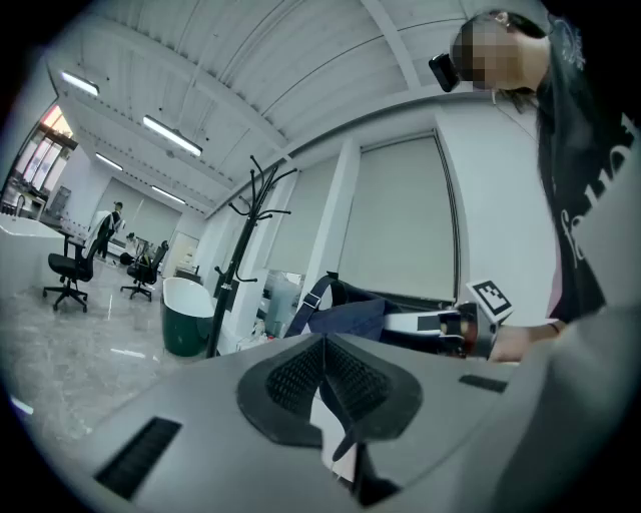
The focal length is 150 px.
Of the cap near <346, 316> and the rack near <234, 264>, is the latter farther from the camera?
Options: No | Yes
Yes
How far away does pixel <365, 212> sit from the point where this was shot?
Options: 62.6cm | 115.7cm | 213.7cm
115.7cm
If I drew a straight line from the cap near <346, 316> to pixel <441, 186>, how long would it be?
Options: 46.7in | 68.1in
46.7in
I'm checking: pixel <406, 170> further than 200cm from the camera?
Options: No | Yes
No
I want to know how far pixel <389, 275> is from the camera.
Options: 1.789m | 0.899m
0.899m
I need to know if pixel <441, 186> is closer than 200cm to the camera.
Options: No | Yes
Yes
